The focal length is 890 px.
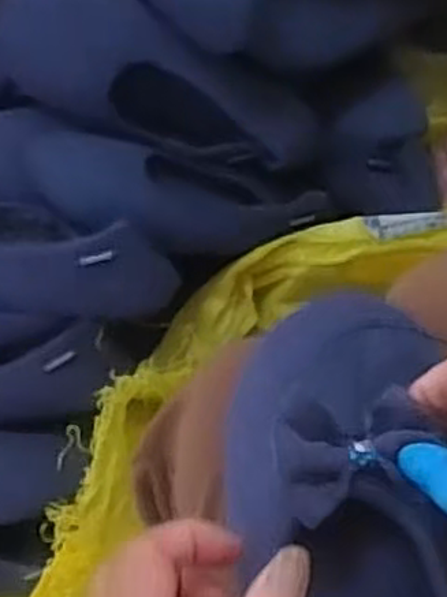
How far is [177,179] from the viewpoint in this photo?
0.75 meters

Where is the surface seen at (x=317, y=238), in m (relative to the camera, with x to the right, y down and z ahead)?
(0.078, -0.047, 0.741)

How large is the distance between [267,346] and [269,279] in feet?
1.31

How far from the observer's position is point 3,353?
69.1 centimetres

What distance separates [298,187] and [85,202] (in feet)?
0.59

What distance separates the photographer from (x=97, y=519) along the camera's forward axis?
0.56 meters

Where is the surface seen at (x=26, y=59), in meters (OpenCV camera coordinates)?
(-0.149, -0.179, 0.741)

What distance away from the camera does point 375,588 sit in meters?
0.35

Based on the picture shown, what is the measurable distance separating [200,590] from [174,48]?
0.49 m

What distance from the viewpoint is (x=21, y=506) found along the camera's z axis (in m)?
0.66

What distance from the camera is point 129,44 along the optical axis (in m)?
0.73

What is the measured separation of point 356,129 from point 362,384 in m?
0.48

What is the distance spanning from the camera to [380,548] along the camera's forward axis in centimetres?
35.0

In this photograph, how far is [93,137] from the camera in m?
0.74

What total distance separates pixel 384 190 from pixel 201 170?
0.16m

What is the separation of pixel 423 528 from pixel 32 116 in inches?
20.02

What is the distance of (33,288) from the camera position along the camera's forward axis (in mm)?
702

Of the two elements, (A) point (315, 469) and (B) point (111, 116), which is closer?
(A) point (315, 469)

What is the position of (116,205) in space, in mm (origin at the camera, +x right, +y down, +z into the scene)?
(-82, -70, 730)
